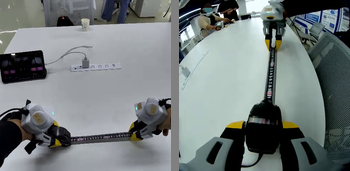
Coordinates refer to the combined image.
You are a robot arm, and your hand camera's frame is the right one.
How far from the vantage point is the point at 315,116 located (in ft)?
0.504

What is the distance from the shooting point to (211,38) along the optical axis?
0.574 m

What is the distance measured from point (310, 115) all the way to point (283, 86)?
0.110 m

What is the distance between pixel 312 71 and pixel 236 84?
0.262 meters

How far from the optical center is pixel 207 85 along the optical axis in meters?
0.215

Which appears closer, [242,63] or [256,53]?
[242,63]

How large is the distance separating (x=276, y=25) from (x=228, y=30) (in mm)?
699

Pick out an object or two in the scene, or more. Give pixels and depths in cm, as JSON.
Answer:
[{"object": "tape measure case", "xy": [263, 123], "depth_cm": 7.8}]

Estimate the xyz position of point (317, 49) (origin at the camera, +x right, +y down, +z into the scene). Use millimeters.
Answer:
(231, -160, 243)

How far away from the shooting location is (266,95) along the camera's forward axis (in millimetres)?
189

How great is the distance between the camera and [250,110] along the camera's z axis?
6.74 inches

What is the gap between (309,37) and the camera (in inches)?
49.94

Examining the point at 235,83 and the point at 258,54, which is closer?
the point at 235,83

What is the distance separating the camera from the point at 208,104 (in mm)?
178

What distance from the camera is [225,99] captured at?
18.6cm

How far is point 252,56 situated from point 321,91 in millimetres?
278

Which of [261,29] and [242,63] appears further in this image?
[261,29]

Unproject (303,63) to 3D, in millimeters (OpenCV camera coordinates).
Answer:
(146, -82, 251)
